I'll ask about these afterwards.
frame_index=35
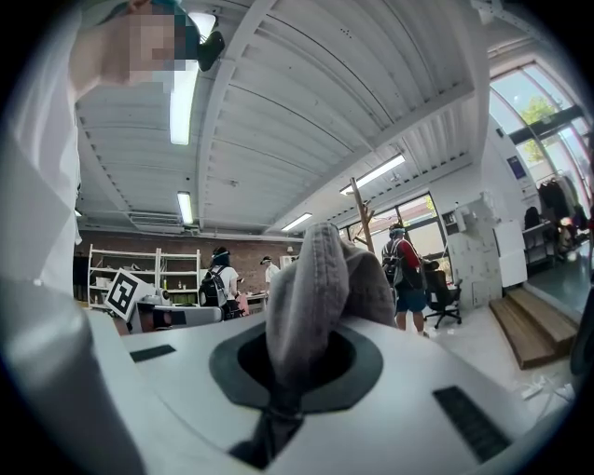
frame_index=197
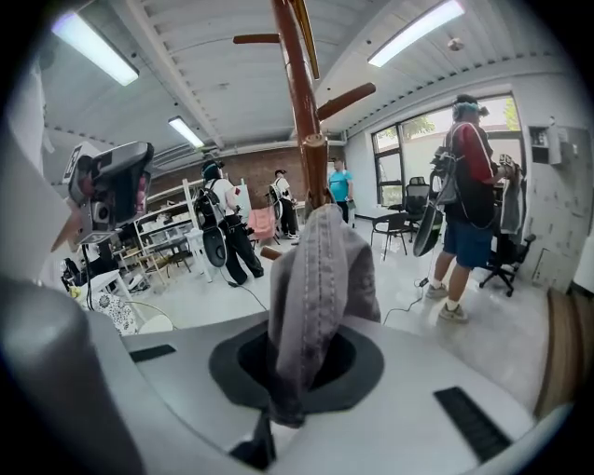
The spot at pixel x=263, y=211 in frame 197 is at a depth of 3.52 metres.
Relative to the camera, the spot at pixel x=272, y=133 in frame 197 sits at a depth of 3.43 metres.
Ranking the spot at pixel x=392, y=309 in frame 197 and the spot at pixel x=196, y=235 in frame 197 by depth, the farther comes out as the spot at pixel x=196, y=235 in frame 197.
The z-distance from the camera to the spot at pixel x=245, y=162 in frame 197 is 3.81 metres.
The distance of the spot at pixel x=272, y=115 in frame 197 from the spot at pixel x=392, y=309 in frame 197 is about 3.95 metres.
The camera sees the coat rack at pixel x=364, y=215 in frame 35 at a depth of 0.73 metres.
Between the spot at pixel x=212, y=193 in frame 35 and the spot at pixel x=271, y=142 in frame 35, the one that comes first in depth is the spot at pixel x=271, y=142 in frame 35.
